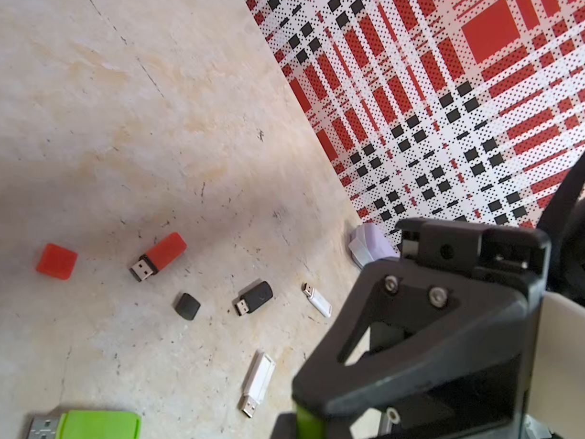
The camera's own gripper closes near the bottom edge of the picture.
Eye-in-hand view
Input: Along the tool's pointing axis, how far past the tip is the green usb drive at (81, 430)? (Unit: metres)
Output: 0.055 metres
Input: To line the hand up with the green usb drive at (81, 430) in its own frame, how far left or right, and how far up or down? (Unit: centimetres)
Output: 12.7 centimetres to the left, 7.9 centimetres down
